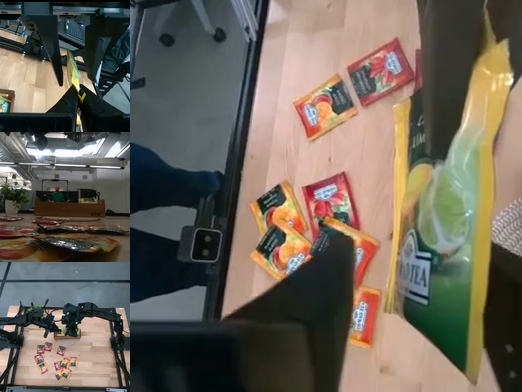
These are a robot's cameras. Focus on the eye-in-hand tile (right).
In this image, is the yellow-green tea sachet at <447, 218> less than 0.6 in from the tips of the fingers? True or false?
False.
